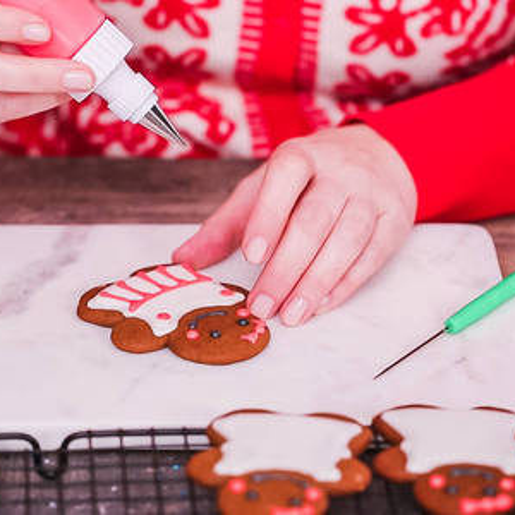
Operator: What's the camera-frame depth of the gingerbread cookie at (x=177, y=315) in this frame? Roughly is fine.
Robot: Around 82 centimetres.
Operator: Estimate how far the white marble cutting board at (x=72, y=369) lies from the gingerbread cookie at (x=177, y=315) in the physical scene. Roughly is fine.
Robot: roughly 7 centimetres
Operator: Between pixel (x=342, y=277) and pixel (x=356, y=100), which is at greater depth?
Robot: Pixel (x=356, y=100), I'd say.
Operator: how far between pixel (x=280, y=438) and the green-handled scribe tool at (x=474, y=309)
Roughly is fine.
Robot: roughly 15 centimetres
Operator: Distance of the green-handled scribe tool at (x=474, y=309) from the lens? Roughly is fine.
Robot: Close to 83 centimetres.
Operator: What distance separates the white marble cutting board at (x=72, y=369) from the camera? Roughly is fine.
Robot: Close to 79 centimetres.
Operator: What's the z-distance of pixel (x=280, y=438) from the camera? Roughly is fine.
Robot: It's 73 centimetres away.
